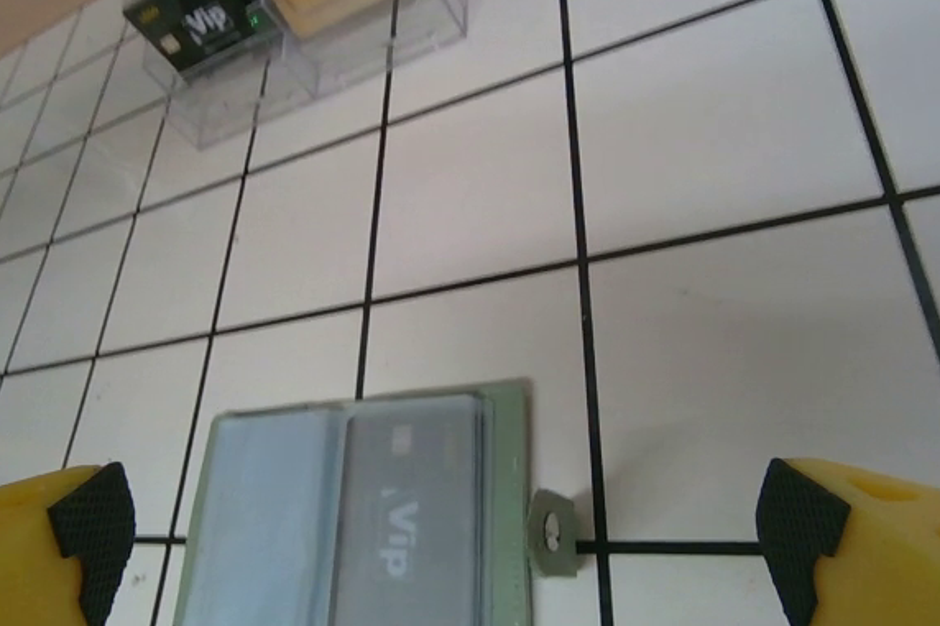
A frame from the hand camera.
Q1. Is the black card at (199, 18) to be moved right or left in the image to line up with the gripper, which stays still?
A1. right

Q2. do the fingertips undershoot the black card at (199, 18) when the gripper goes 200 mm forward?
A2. yes

